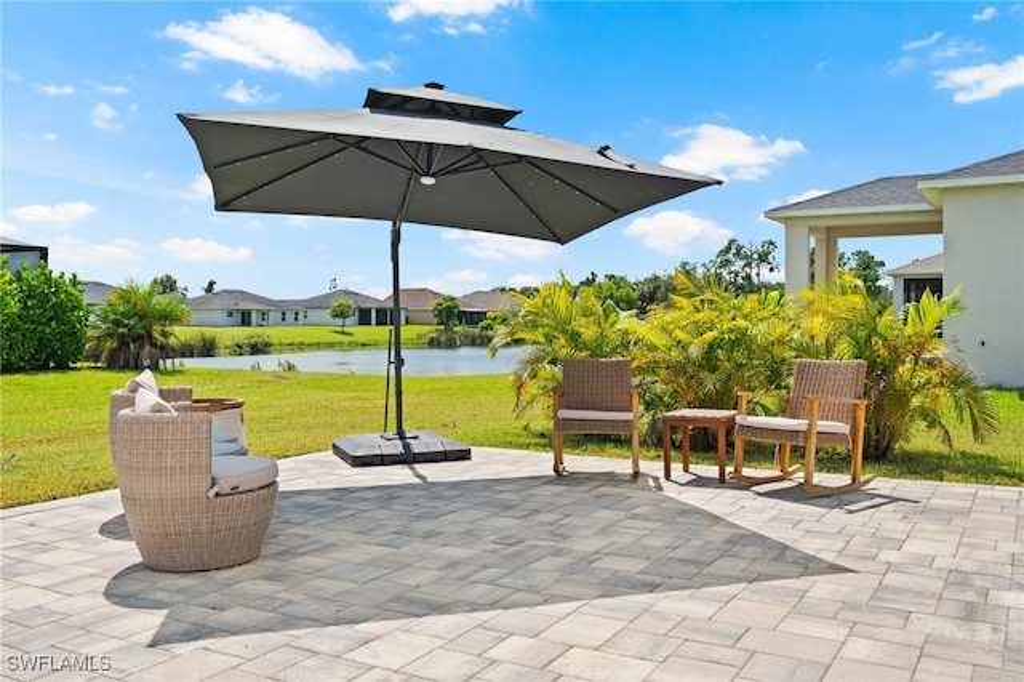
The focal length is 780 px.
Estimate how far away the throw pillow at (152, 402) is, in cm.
374.8
